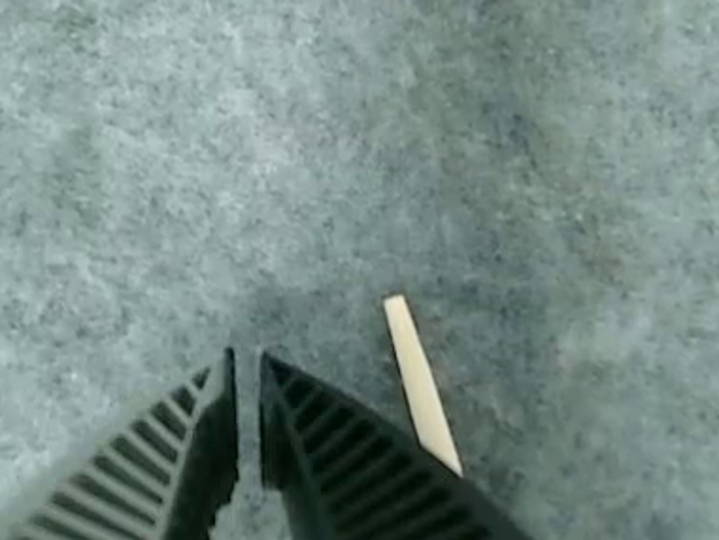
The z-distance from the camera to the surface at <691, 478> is 18.3cm.
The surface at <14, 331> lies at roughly 17.1cm from the camera.
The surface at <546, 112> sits 18.2cm from the camera.
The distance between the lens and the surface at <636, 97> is 18.3cm.
